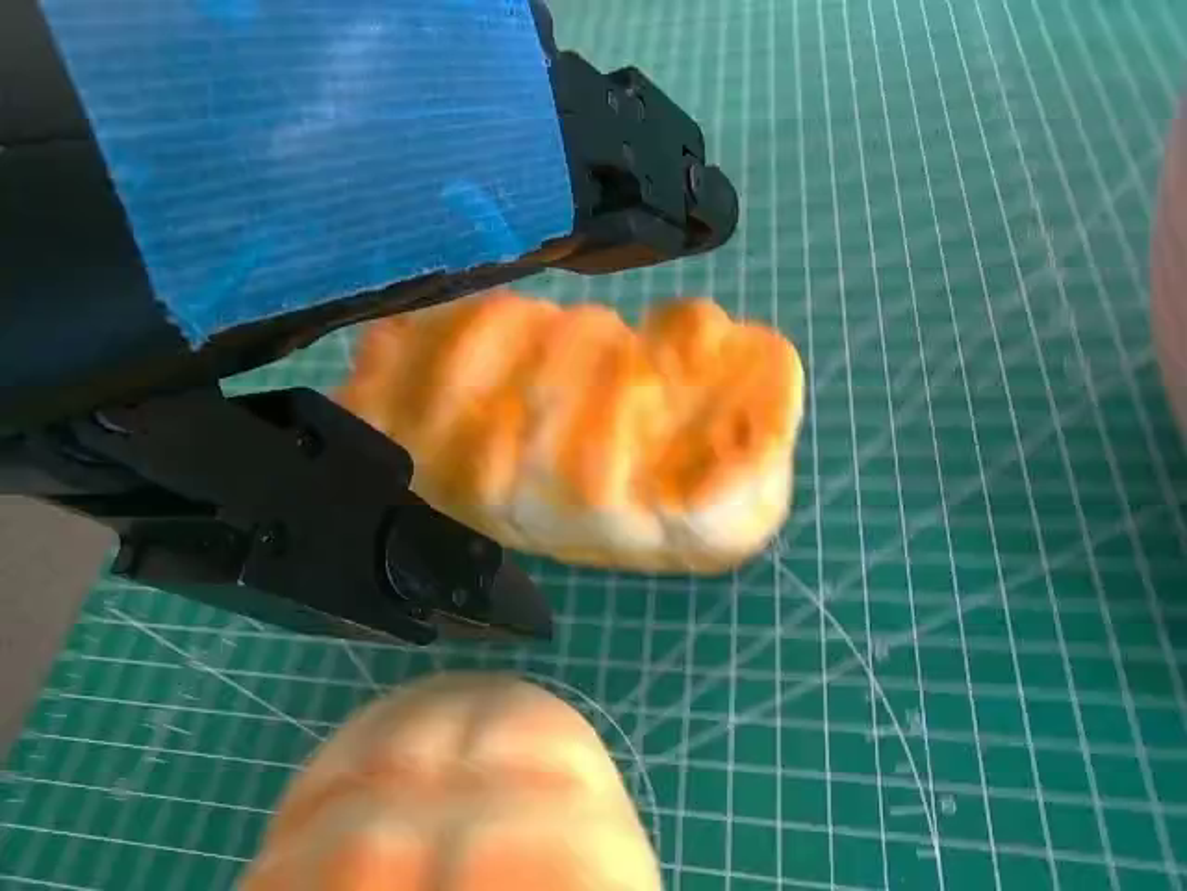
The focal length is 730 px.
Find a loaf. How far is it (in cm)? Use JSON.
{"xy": [590, 440], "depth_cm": 15.3}
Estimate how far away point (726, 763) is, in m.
0.149
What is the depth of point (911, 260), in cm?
21.6
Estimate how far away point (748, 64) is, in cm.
28.6
